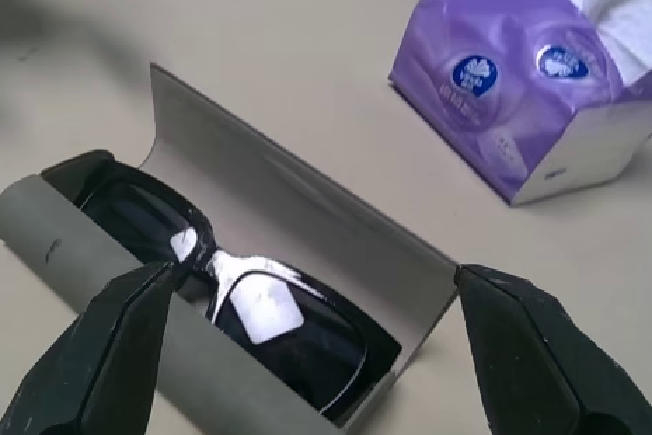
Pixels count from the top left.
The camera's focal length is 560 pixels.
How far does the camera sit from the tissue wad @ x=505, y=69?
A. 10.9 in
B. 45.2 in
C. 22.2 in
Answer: A
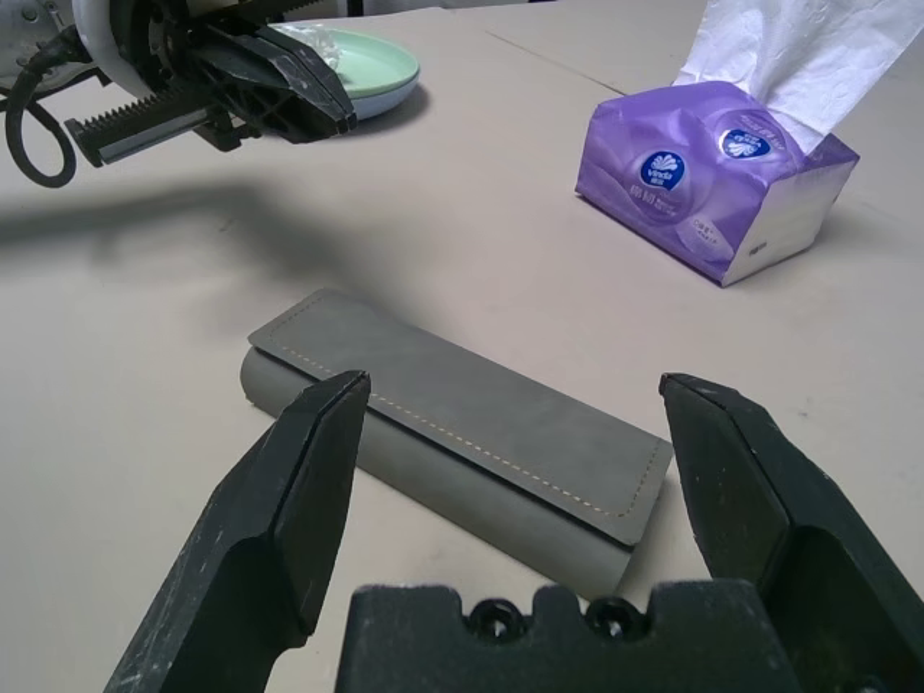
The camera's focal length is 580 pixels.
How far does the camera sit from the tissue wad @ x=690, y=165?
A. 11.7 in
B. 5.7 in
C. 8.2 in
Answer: A
